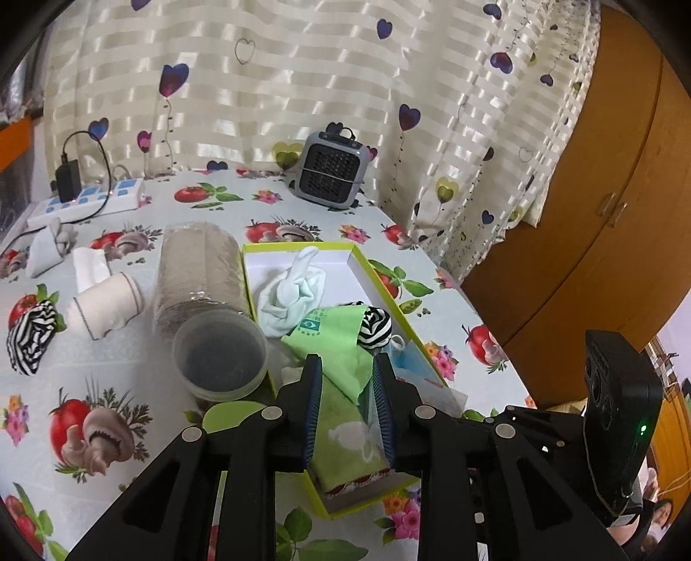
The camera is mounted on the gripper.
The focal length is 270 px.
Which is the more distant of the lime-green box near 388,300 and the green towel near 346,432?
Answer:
My answer is the lime-green box.
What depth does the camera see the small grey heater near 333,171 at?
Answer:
Estimated at 43.1 cm.
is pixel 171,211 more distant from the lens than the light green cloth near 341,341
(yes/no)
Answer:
yes
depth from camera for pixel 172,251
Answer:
Its depth is about 20.7 cm.
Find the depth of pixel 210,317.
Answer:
It's roughly 17.5 cm from the lens.
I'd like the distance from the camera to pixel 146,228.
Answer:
It's about 29.7 cm away.
